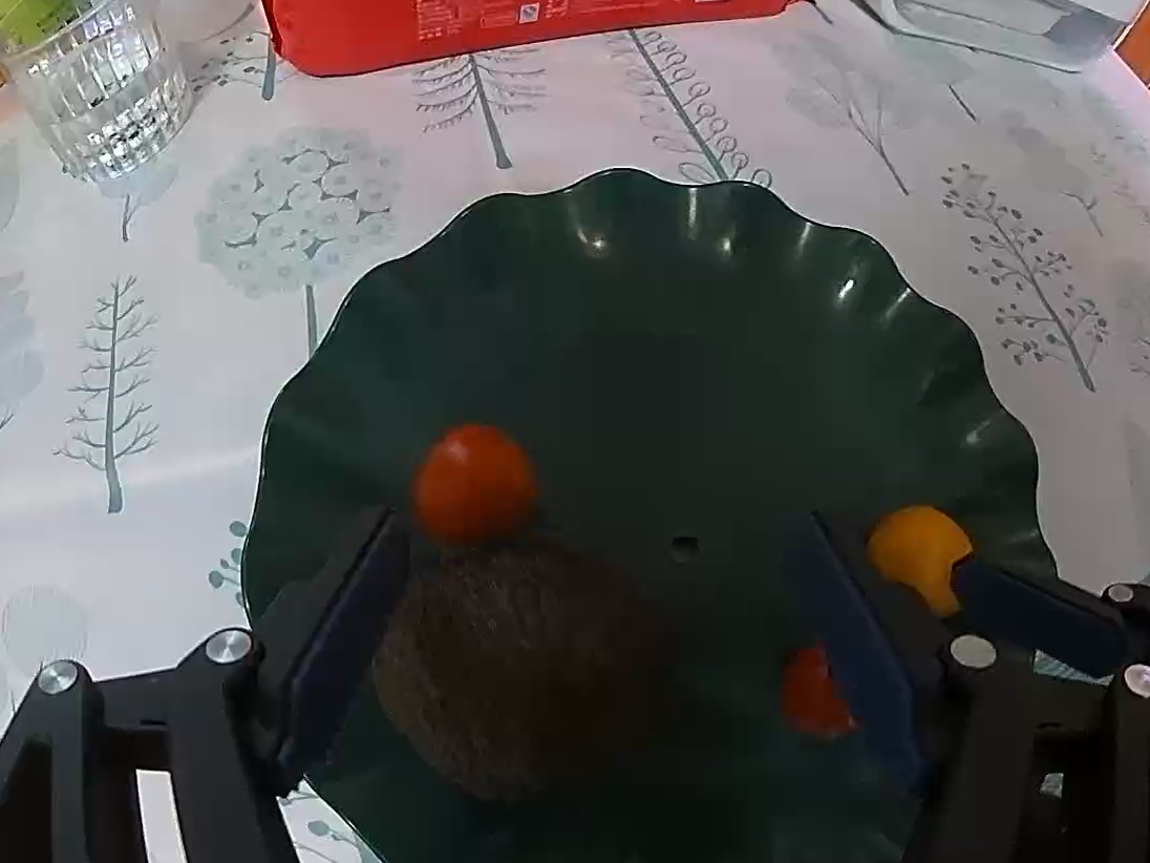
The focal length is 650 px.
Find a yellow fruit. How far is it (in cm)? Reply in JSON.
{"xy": [917, 552], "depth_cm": 16.2}
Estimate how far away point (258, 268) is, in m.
0.218
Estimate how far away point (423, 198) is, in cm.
24.0
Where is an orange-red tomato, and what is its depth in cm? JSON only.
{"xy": [473, 484], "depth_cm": 15.8}
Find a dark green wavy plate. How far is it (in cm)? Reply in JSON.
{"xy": [703, 292], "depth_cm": 21.7}
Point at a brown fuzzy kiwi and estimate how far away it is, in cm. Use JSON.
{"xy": [514, 670], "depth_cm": 11.4}
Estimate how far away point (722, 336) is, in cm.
21.4
